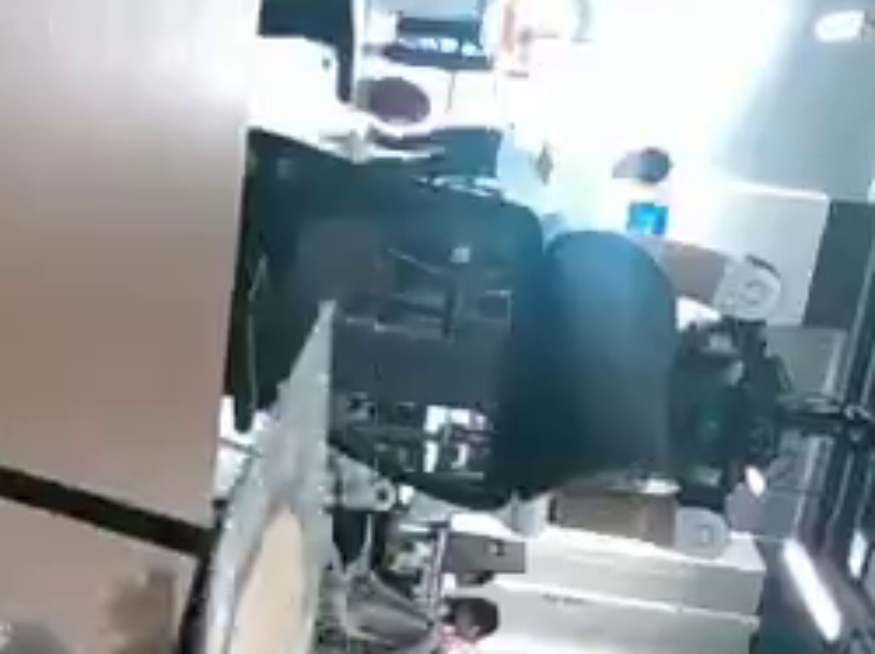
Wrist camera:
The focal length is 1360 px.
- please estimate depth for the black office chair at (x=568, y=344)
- 70.5 inches.
